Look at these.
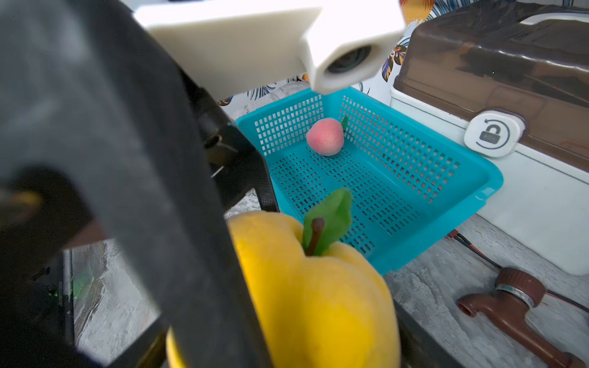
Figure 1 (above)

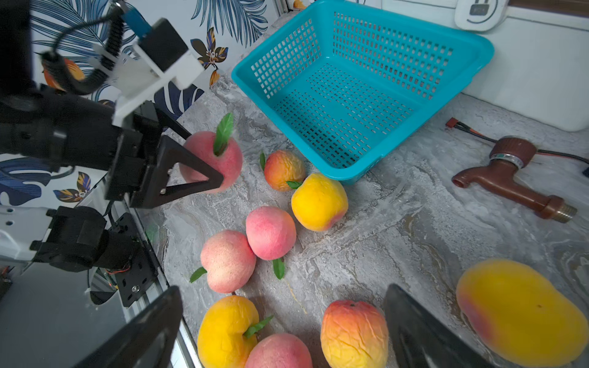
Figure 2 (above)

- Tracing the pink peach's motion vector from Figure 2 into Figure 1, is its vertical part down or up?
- Up
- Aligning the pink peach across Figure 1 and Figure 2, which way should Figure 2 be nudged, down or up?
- Up
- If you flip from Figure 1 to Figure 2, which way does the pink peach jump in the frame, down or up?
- Down
